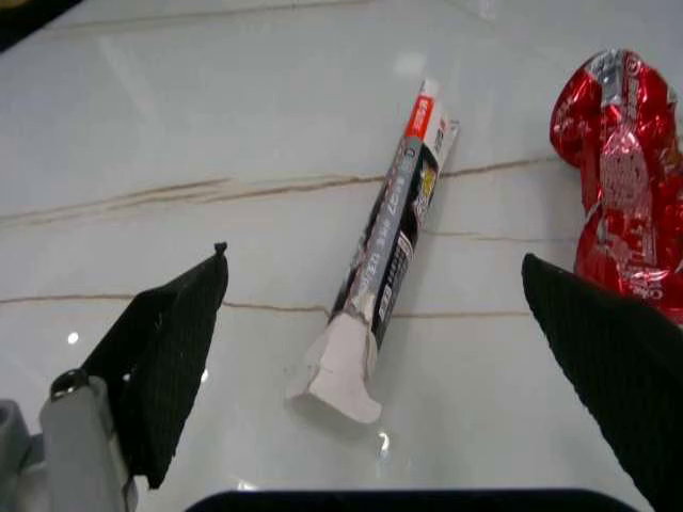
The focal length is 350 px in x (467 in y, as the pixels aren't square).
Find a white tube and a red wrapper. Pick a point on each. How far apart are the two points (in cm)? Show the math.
White tube: pixel (385, 239), depth ≈ 19.7 cm
Red wrapper: pixel (618, 180), depth ≈ 17.6 cm
Offset across the image ≈ 12.1 cm
Depth offset = 19.7 - 17.6 = 2.1 cm
Total distance = √(offset across the image² + depth offset²) = √(12.1² + 2.1²) = 12.3 cm
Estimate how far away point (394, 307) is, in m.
0.204
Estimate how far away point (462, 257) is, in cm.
21.5
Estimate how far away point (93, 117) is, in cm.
39.9
